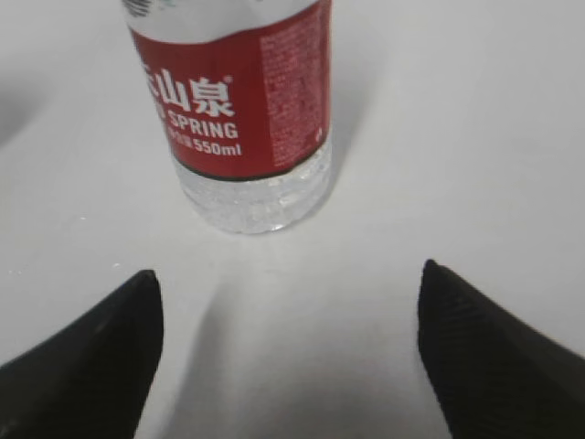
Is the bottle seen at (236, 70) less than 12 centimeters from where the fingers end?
Yes.
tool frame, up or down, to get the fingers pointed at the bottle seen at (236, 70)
Up.
